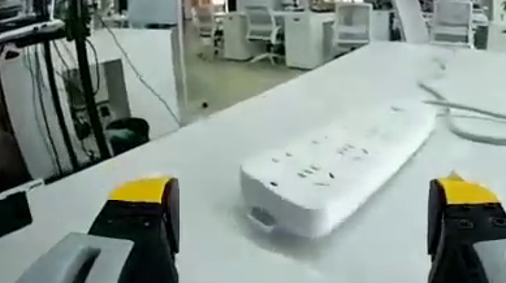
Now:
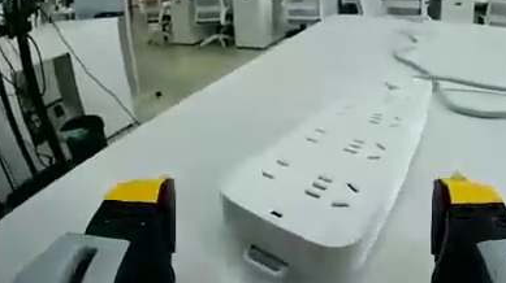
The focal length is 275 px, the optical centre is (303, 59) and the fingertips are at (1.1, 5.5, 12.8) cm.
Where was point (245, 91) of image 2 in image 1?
[279, 105]
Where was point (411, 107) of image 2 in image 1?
[408, 126]
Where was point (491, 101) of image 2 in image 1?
[495, 128]
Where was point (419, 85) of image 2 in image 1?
[426, 109]
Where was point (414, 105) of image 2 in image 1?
[411, 125]
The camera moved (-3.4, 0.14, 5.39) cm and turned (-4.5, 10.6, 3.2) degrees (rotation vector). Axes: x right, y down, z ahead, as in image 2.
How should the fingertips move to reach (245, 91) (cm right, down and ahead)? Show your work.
Match in image 1: (279, 105)
Lens distortion: small
Without the rotation = (279, 105) rotated by (4.5, -10.6, -3.2) degrees = (229, 87)
Shift in x = 229 − 245 = -16 px
Pixels from centre = 229 − 303 = -74 px
Depth = (focal length × move right − pixels from centre × move ahead) / shift = (275 × (-3.4) − (-74) × 5.39) / (-16) = (-935 − (-398.86)) / (-16) = -536.14 / (-16) = 33.5 cm
Right of the camera ≈ -7.2 cm
Down from the camera ≈ 4.0 cm
From the fingertips = (right, down, depth) − fingertips = (-7.2, 4.0, 33.5) − (1.1, 5.5, 12.8) = (-8.3, -1.5, 20.7) cm
Between the fingers? no
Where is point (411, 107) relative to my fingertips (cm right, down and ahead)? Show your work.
Match in image 1: (408, 126)
Lens distortion: small
Without the rotation = (408, 126) rotated by (4.5, -10.6, -3.2) degrees = (355, 96)
Shift in x = 355 − 411 = -56 px
Pixels from centre = 355 − 303 = 52 px
Depth = (focal length × move right − pixels from centre × move ahead) / shift = (275 × (-3.4) − 52 × 5.39) / (-56) = (-935 − 280.28) / (-56) = -1215.28 / (-56) = 21.7 cm
Right of the camera ≈ 9.2 cm
Down from the camera ≈ 4.1 cm
From the fingertips = (right, down, depth) − fingertips = (9.2, 4.1, 21.7) − (1.1, 5.5, 12.8) = (8.1, -1.4, 8.9) cm
Between the fingers? no
